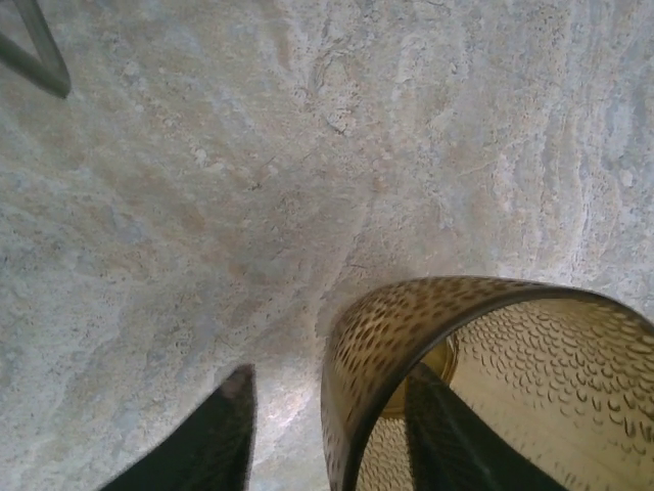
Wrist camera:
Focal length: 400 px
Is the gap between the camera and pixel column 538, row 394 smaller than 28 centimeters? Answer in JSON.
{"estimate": true}

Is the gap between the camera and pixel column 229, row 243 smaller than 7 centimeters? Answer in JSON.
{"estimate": false}

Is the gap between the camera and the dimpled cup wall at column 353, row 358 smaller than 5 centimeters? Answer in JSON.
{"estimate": false}

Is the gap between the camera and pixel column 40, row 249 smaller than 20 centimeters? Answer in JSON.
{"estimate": true}

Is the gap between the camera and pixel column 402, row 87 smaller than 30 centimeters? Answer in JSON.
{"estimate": true}

